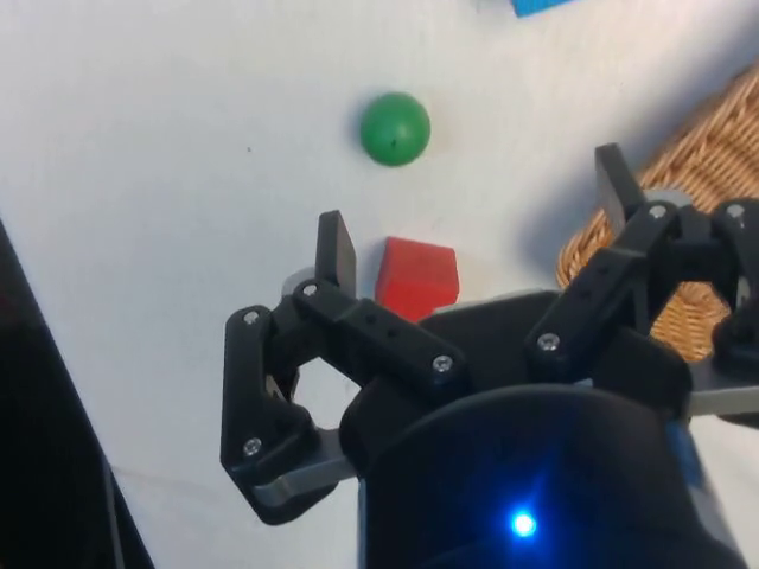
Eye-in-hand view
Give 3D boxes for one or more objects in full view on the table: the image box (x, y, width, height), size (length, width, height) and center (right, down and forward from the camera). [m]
1. green ball: [361, 92, 69, 74], [0.039, 0.036, 0.042], [0.010, -0.099, 0.442] m

